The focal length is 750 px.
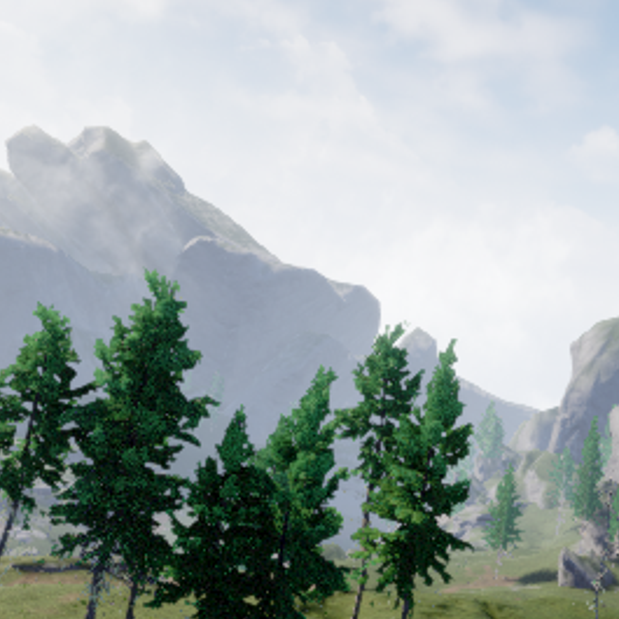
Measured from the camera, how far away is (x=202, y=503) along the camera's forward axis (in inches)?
1016

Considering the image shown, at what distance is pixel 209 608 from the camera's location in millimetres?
24564

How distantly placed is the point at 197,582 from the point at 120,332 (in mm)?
9396

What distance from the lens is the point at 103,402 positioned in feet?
93.4

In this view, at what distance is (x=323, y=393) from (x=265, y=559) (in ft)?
18.1

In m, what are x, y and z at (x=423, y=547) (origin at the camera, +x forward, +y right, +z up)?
(29.75, 4.55, -8.96)

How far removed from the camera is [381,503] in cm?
3132

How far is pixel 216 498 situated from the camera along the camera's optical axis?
27.1m

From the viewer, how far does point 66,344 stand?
29912 millimetres

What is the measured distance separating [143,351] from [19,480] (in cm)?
645

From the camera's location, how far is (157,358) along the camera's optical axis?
91.9ft

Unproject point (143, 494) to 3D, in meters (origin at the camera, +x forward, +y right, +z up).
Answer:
(28.16, -5.71, -6.35)

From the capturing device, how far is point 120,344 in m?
29.6

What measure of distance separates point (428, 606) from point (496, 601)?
15.9 ft

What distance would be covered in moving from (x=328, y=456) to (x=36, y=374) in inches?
523

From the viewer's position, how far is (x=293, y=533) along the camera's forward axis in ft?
83.7

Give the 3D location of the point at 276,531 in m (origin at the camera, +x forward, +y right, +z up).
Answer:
(27.24, -0.97, -7.51)
